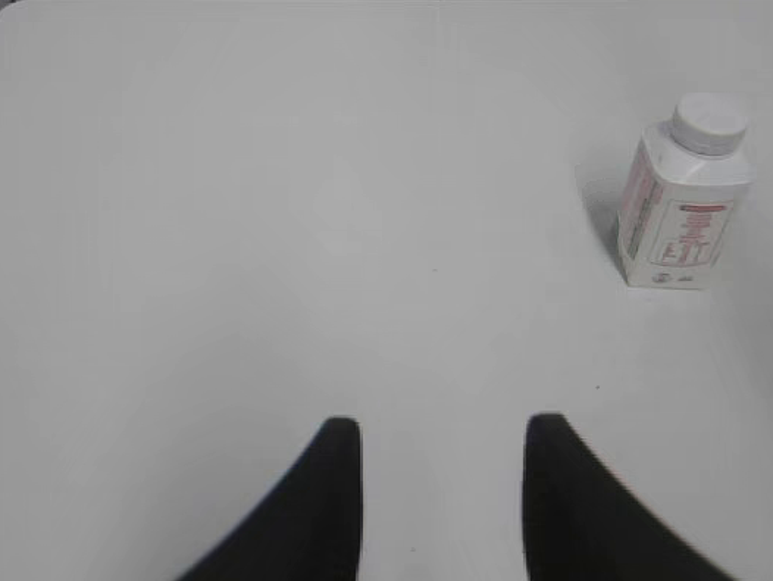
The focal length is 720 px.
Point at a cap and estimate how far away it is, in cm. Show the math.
Location: (709, 122)
Endpoints: (673, 117), (743, 131)
Span in pixels = √((743 - 673)² + (131 - 117)²) = 71 px
Physical span ≈ 3.4 cm
Distance from the camera = focal length · physical span / span in pixels = 720 · 3.4 / 71 = 34.5 cm
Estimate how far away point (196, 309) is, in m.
0.38
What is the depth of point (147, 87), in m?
0.52
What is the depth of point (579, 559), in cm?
8.4
